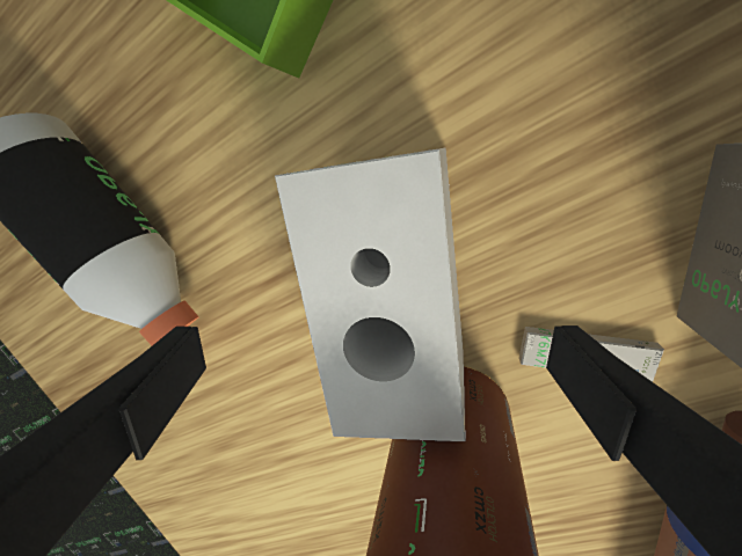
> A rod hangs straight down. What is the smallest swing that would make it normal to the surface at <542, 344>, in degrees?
around 0°
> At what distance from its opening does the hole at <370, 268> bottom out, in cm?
around 2.3 centimetres
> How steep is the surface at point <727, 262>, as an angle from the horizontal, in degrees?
around 90°
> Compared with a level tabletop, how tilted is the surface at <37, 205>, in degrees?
around 29°
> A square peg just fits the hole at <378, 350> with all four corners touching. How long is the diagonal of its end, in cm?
around 2.9 centimetres
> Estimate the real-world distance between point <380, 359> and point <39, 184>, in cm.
around 18.9 centimetres
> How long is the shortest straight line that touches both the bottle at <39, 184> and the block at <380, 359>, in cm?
around 9.5 centimetres
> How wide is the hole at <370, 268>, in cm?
around 1.5 centimetres
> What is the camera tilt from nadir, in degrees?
around 23°
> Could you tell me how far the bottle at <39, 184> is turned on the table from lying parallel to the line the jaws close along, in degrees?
around 53°
